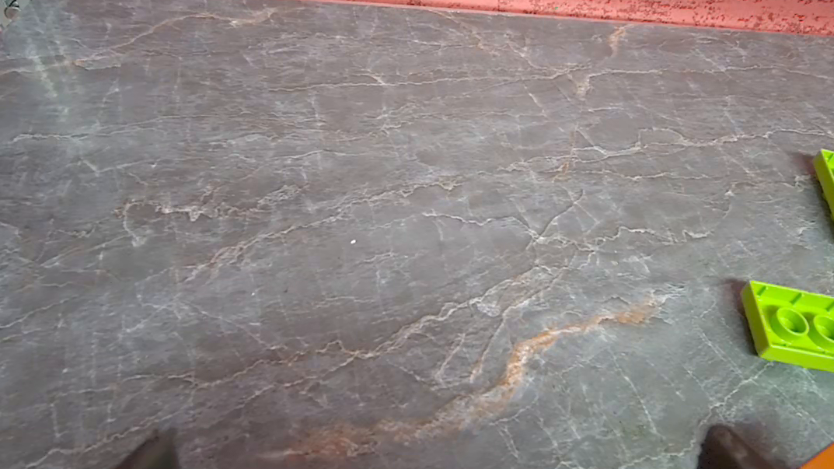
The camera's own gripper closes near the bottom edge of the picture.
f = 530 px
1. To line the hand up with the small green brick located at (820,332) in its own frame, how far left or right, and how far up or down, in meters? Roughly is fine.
right: 0.17 / down: 0.08
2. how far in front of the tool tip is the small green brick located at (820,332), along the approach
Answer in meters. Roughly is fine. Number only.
0.11
